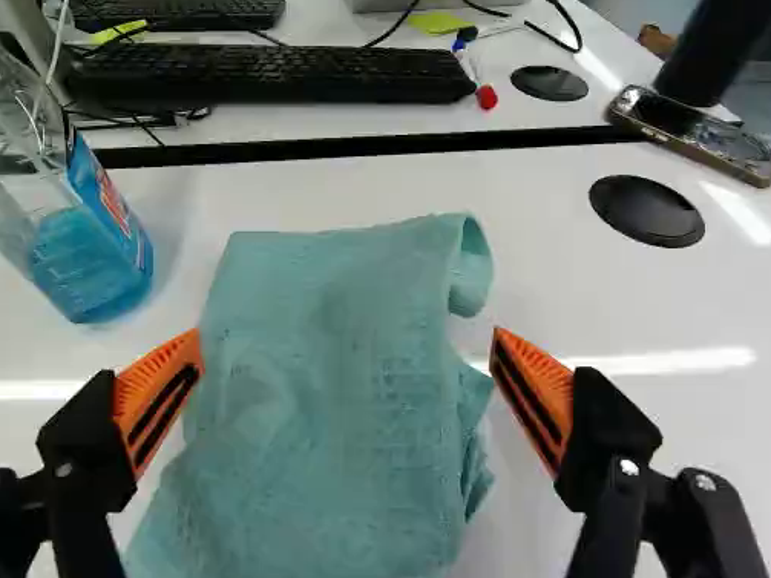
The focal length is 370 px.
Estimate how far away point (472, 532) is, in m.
0.174
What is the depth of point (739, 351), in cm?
23.2
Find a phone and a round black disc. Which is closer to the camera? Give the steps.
Phone: pixel (693, 134), depth ≈ 36.9 cm
Round black disc: pixel (544, 82), depth ≈ 45.0 cm
Depths: 36.9 < 45.0
Answer: phone
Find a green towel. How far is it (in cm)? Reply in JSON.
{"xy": [325, 483], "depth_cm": 14.5}
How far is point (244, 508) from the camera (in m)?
0.143
